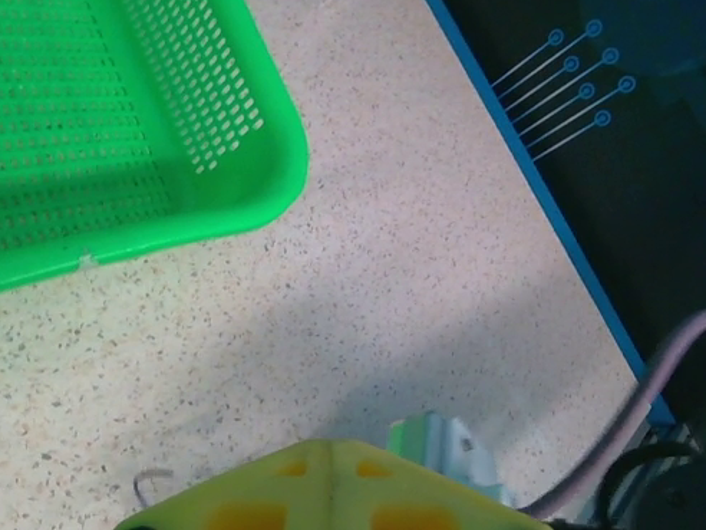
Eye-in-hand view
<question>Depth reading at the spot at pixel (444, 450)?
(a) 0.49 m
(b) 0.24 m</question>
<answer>b</answer>
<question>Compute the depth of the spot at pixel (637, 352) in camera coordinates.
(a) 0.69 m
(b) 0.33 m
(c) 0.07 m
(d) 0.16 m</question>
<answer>a</answer>
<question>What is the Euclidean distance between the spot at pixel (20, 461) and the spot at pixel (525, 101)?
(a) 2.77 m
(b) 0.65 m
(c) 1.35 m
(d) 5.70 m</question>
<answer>b</answer>
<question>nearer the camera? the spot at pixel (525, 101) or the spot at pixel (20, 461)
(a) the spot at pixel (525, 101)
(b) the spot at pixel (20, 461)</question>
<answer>b</answer>
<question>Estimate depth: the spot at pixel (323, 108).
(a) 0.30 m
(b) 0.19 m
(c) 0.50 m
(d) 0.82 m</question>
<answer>c</answer>
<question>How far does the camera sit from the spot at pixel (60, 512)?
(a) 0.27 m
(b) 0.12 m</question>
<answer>a</answer>
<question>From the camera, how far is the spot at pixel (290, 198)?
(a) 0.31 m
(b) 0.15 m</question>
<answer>a</answer>
